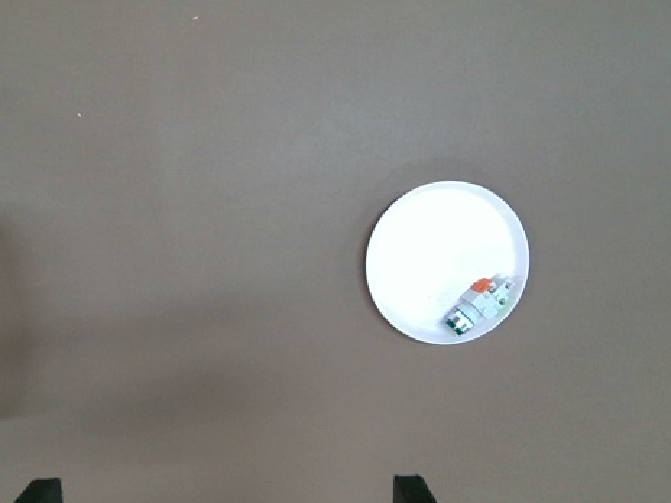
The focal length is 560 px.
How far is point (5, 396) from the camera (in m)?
0.667
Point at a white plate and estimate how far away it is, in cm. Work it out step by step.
Pixel: (450, 234)
Edges: (366, 262), (528, 262)
Size in the image = 528 - 366 = 162 px
Actual size ≈ 18.3 cm
Distance from the camera = focal length × actual size / size in the image = 560 × 18.3 / 162 = 63.3 cm
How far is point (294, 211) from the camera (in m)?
0.638
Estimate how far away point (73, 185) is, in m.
0.636
